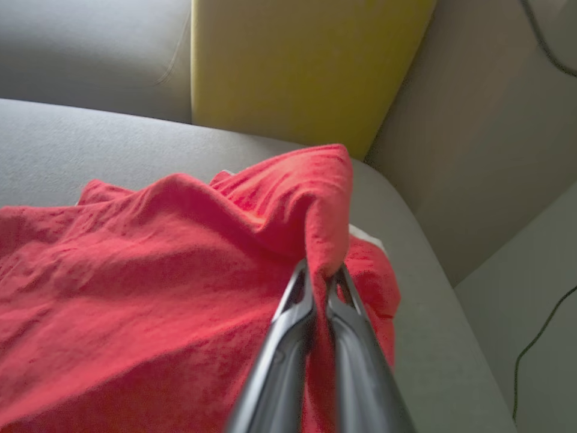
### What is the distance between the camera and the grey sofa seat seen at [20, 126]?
Maybe 31.4 cm.

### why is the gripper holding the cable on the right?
it isn't holding the cable, it's gripping the cloth.

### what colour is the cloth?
red, slightly pinkish

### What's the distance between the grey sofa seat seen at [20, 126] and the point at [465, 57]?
The distance is about 50.3 cm.

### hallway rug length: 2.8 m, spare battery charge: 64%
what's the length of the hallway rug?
2.8 m

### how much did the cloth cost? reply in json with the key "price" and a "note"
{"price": null, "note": "can't tell the price from a photo"}

